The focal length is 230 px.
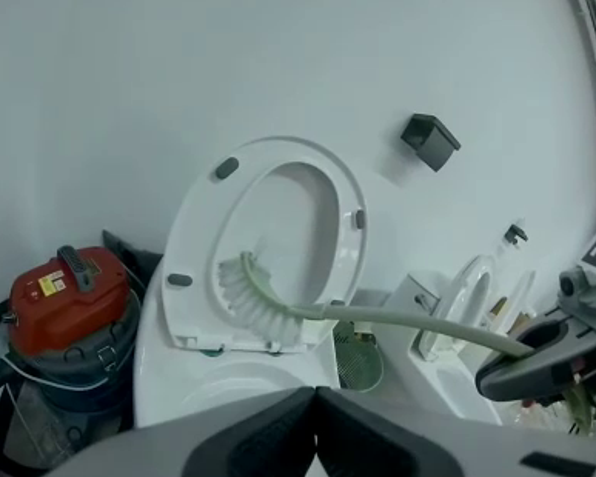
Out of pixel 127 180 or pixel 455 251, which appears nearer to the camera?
pixel 127 180

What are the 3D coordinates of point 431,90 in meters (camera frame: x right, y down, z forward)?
(0.453, -0.536, 0.690)

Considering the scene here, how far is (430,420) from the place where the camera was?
5.9cm

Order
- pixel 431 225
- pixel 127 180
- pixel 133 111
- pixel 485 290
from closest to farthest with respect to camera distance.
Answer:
pixel 133 111, pixel 127 180, pixel 485 290, pixel 431 225

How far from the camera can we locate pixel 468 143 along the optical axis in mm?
831

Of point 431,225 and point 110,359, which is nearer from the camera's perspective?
point 110,359

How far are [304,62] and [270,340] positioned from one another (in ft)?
2.37

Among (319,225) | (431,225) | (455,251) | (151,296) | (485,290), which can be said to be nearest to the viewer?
(151,296)

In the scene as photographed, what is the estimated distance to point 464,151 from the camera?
0.84m

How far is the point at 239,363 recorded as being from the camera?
1.413 feet

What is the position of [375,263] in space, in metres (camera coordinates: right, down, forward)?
(0.345, 0.109, 1.002)

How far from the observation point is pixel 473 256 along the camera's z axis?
119.9 centimetres

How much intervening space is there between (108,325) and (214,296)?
28.3 centimetres

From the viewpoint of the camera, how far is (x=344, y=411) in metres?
0.07

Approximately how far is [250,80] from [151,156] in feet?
1.09

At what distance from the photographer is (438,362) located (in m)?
0.74

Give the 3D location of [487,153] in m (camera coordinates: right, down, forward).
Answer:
(0.858, -0.427, 0.876)

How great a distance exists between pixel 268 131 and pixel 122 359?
2.299ft

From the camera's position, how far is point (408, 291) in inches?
32.23

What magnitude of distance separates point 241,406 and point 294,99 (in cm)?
71.8

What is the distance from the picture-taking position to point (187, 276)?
1.145 feet

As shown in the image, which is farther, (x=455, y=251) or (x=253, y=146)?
(x=455, y=251)

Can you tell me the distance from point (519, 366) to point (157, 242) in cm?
85.3
